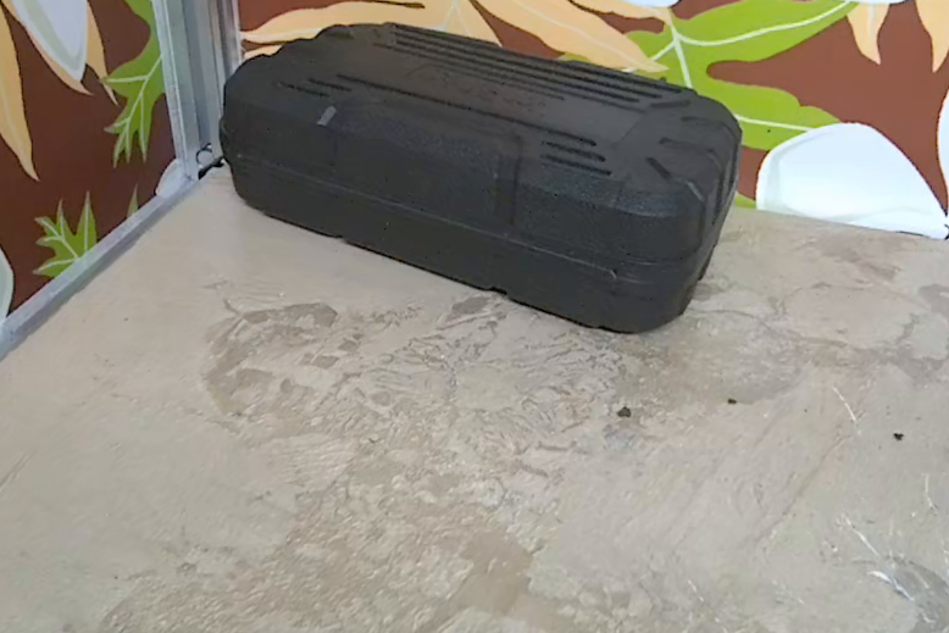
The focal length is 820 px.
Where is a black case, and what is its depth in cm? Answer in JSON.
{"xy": [542, 178], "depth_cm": 33.9}
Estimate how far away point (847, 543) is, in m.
0.275
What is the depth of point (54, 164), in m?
0.436
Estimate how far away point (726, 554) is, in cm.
26.9
